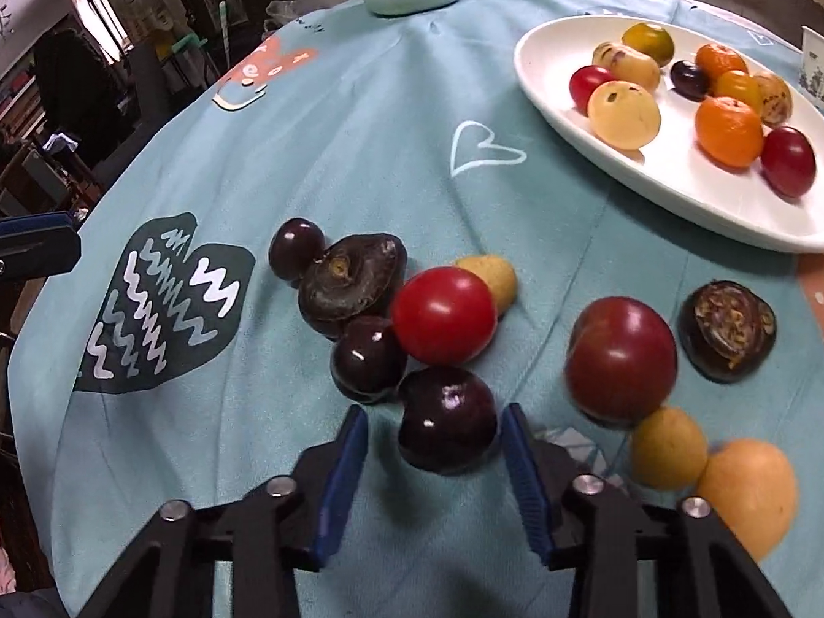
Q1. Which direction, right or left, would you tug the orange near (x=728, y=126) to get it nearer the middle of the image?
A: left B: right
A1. A: left

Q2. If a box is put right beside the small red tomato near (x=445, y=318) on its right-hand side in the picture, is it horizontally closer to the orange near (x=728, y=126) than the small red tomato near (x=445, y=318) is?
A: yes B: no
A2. A: yes

